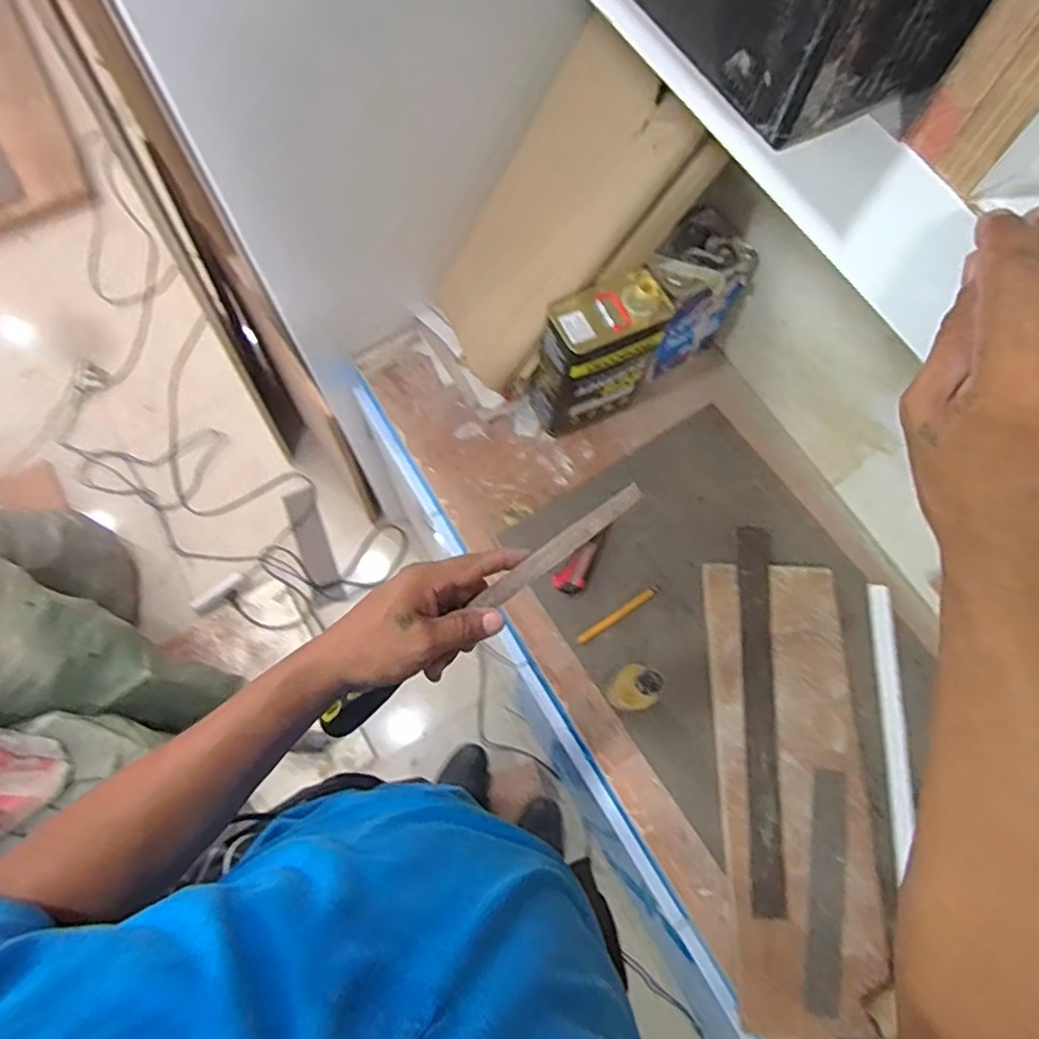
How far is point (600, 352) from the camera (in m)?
0.963
